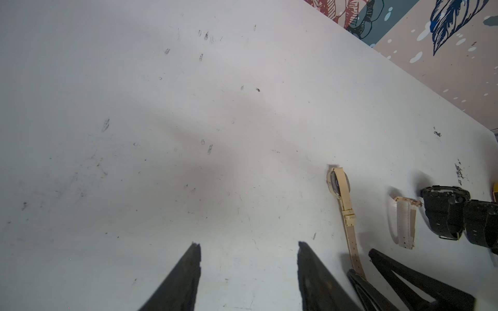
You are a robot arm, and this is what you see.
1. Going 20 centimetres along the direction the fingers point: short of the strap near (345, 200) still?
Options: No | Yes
No
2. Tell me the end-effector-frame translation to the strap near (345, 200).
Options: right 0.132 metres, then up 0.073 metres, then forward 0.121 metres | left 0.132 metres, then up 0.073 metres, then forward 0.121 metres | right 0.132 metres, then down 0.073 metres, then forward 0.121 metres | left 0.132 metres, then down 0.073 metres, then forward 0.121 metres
right 0.132 metres, then down 0.073 metres, then forward 0.121 metres
